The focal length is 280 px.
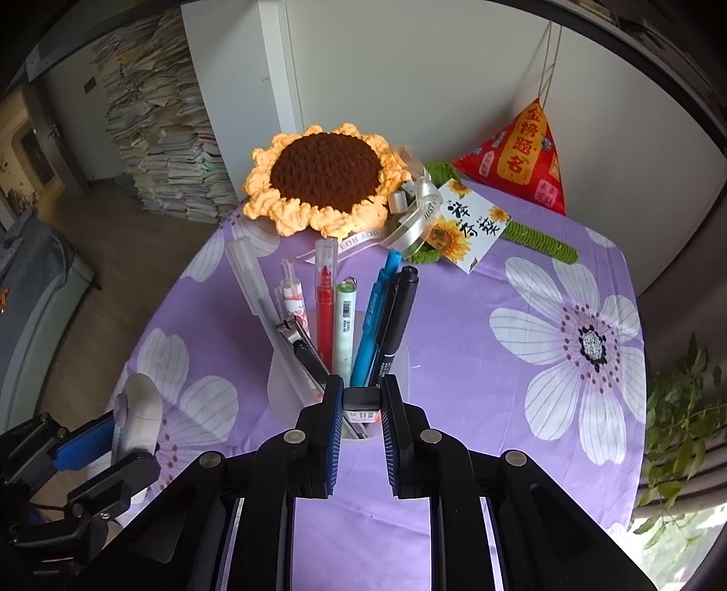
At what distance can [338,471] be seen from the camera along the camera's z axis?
0.190 metres

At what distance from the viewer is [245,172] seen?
0.681m

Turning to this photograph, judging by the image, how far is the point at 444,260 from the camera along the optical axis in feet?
0.942

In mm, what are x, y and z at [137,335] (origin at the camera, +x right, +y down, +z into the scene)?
(-879, 98, 841)

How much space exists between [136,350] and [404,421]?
312 millimetres

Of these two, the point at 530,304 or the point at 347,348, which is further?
the point at 530,304

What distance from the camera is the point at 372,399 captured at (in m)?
0.115

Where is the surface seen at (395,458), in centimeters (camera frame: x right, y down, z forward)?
(1.0, 4.4, 7.4)

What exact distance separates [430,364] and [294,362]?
0.437 ft

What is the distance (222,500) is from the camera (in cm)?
5.7

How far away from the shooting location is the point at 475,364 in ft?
0.760

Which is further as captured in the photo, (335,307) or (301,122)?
(301,122)

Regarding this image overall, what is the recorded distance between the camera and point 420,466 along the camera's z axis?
0.073 meters

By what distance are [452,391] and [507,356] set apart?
0.067 m

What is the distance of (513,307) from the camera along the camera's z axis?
0.259 m

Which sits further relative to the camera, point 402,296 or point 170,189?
point 170,189

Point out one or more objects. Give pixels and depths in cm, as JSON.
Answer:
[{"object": "pen holder", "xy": [282, 387], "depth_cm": 14.3}]

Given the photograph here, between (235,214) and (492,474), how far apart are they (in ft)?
1.277
